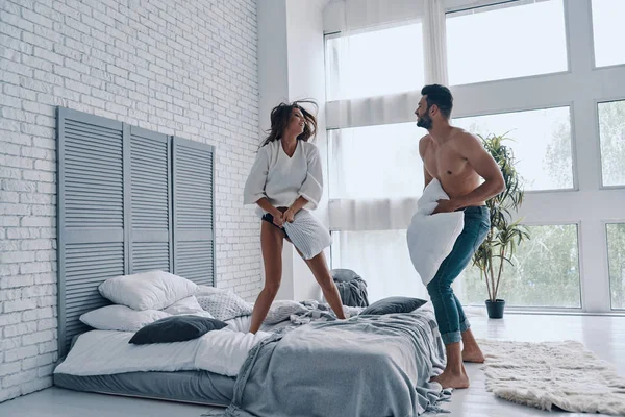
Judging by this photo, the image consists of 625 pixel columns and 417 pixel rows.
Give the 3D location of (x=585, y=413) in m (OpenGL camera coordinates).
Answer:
(1.17, -0.88, -2.17)

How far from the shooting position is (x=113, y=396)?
2.64m

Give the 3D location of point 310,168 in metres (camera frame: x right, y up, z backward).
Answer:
(-0.01, 0.25, -3.20)

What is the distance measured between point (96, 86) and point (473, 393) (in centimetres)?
297

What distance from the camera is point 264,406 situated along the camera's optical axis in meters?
2.19

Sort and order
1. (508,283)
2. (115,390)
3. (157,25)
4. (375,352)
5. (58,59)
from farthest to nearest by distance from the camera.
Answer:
(508,283) → (157,25) → (58,59) → (115,390) → (375,352)

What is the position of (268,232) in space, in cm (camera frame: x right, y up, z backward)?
(-27, -15, -313)

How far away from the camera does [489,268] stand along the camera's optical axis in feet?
17.3

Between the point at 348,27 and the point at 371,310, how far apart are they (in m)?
4.35

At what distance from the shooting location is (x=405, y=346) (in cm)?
236

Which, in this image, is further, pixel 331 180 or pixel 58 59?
pixel 331 180

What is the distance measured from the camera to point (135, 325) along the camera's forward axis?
297 cm

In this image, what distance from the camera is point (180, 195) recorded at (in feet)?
13.7

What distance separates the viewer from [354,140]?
6.22 metres

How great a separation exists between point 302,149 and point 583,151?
142 inches

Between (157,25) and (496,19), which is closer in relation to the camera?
(157,25)

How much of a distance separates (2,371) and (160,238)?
4.76ft

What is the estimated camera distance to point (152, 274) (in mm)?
3484

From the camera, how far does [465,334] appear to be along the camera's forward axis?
122 inches

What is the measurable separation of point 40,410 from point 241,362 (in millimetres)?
1035

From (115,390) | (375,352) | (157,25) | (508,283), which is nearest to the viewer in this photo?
(375,352)

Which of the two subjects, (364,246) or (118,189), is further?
(364,246)

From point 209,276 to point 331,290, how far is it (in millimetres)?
1746
